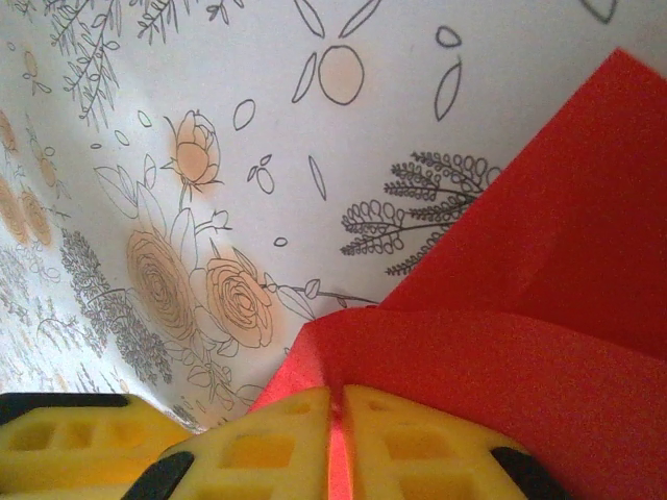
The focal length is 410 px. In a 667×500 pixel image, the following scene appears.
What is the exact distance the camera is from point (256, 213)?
3.57 inches

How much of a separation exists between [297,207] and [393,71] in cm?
3.3

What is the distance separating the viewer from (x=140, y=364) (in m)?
0.17

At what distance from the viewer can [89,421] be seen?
124mm

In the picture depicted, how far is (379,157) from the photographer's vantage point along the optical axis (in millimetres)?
67

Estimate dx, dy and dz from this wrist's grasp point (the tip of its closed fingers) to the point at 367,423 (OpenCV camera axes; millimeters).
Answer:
(4, -5, -22)

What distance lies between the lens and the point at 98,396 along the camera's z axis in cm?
13.3

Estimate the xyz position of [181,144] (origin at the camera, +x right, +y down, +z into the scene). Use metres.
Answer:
(-0.038, -0.026, 0.099)

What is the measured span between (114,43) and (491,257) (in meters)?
0.11

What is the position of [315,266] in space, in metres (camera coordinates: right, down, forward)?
(-0.004, 0.003, 0.085)

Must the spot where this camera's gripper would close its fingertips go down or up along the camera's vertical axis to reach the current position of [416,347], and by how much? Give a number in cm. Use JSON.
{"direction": "up", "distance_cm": 1.8}

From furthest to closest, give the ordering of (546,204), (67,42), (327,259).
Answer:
1. (67,42)
2. (327,259)
3. (546,204)

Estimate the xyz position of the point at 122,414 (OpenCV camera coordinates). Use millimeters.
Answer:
(-68, 53, 129)

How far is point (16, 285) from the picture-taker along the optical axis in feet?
0.88

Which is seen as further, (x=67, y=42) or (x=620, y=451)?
(x=67, y=42)

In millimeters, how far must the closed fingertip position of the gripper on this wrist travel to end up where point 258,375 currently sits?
30

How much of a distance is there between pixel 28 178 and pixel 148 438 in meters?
0.13

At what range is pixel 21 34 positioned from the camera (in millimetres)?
135

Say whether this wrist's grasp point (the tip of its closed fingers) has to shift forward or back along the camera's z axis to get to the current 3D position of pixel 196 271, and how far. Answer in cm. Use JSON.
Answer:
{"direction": "forward", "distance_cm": 2.2}

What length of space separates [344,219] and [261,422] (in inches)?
1.56

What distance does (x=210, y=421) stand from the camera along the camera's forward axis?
145 mm

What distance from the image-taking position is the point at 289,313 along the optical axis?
0.10 meters

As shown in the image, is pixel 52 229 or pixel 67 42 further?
pixel 52 229

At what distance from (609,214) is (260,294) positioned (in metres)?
0.07

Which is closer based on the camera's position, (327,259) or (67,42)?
(327,259)

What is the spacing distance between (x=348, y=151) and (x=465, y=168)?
0.02 m

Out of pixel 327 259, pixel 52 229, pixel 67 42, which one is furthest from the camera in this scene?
pixel 52 229
